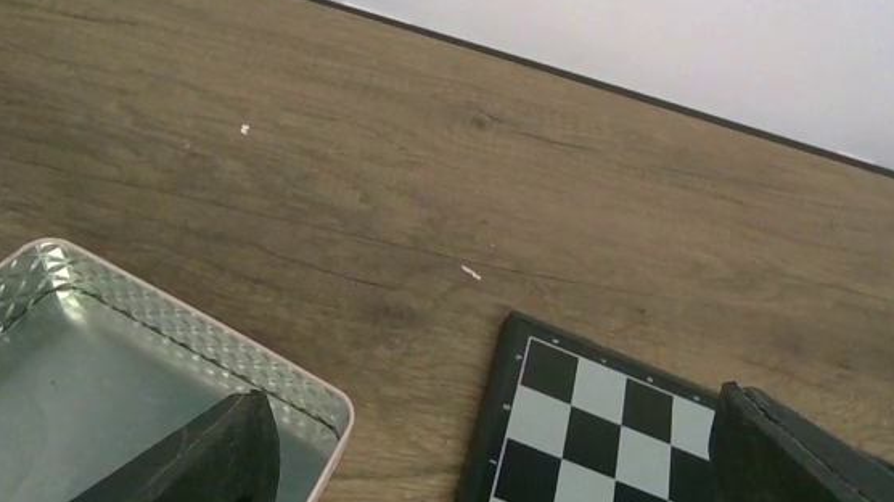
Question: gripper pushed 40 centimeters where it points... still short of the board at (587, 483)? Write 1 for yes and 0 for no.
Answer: 0

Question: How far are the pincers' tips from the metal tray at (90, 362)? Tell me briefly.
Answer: 29.1 centimeters.

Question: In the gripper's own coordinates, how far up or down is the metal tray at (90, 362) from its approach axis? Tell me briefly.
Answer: The gripper should go 12.9 centimeters down.

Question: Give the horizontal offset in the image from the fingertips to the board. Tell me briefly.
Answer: Close to 5.0 centimeters right.

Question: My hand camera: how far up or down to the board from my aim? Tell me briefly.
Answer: Estimate: 20.3 centimeters down.

